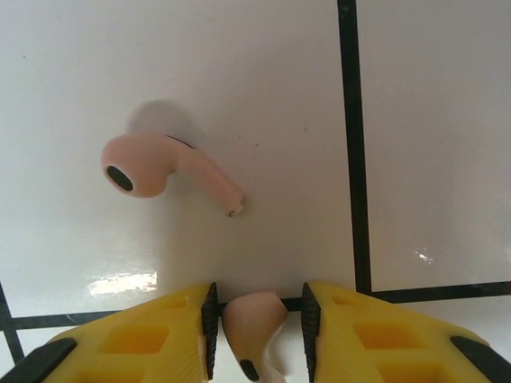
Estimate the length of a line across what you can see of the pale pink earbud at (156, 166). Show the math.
Physical span ≈ 3.0 cm
Endpoints: (102, 155), (233, 182)
Span in the image = √((233 - 102)² + (182 - 155)²) = 134 px
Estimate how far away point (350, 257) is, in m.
0.09
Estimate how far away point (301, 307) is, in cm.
9.3
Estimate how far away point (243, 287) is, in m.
0.09
